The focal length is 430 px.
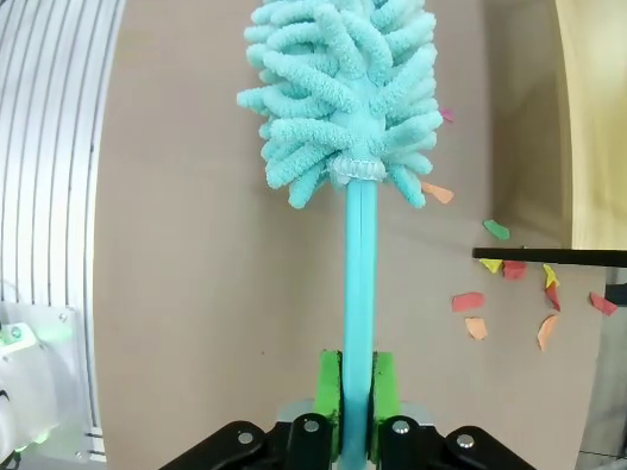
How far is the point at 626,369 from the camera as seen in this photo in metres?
1.19

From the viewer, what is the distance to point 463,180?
0.41 meters

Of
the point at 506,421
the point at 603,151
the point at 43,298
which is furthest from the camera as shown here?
the point at 43,298

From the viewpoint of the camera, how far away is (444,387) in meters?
0.40

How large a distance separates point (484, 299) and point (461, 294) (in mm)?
26

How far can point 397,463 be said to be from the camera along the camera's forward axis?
9.6cm

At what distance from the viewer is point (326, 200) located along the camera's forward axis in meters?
0.41

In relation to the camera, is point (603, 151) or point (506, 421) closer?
point (603, 151)

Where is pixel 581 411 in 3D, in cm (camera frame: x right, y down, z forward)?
(30.2, 19.6, 39.7)

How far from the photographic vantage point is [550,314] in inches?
15.82

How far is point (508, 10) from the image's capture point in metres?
0.41

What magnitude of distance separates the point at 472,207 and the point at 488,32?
19.7 centimetres

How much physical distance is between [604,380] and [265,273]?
1372 mm

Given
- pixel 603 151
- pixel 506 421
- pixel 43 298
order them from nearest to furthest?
1. pixel 603 151
2. pixel 506 421
3. pixel 43 298

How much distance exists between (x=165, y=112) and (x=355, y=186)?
347 millimetres

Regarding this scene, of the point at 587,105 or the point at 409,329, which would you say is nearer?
the point at 587,105

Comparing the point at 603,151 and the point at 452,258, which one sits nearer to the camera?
the point at 603,151

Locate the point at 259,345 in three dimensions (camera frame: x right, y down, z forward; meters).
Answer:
(-0.052, 0.106, 0.408)

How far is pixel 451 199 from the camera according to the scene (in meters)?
0.41

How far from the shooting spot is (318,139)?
129 millimetres

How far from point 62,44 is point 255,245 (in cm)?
43.0

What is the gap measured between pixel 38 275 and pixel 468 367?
1.819ft

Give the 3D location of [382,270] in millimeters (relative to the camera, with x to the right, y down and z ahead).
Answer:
(65, 34, 407)
